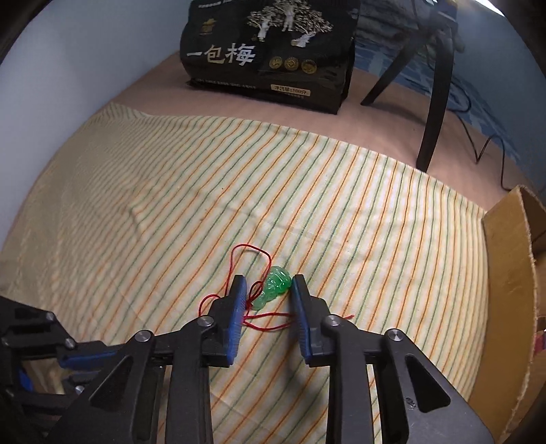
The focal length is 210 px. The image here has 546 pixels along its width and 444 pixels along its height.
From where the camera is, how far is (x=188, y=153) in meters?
0.179

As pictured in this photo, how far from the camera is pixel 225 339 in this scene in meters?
0.070

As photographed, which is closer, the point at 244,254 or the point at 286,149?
the point at 244,254

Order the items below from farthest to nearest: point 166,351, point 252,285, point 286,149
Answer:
point 286,149, point 252,285, point 166,351

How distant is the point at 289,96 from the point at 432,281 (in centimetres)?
23.5

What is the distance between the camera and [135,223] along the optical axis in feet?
0.479

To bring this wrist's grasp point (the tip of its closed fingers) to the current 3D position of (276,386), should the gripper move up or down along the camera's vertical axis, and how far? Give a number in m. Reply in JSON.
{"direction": "down", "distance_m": 0.052}

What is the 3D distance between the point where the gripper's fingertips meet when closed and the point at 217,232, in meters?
0.050

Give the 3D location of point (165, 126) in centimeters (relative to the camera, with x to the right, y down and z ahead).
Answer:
(-12.1, -11.7, 20.4)

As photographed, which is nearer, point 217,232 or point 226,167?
point 217,232

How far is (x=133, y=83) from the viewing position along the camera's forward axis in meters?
0.319

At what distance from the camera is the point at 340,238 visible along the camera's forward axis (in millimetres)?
133

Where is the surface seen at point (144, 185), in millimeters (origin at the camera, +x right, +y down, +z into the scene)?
(-114, -38, 165)

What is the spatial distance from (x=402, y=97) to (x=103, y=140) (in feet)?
1.539

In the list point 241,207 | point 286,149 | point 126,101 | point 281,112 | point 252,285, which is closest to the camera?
point 252,285

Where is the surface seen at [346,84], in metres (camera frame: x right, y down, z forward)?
(0.092, -0.169, 0.194)

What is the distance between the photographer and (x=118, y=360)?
47mm

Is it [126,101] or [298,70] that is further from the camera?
[126,101]

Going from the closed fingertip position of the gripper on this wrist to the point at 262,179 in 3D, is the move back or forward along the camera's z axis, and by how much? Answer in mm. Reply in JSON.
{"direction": "forward", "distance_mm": 30}

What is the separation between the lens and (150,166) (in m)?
0.175

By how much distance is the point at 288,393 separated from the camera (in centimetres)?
9.0

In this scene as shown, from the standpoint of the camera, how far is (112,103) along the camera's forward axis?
0.262 meters

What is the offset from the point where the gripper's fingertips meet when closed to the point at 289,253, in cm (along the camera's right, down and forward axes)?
(1.2, -2.0, 0.1)

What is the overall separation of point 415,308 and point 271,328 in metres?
0.096

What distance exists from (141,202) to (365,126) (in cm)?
24.0

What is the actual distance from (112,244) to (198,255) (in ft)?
0.273

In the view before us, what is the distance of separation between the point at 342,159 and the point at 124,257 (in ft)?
0.639
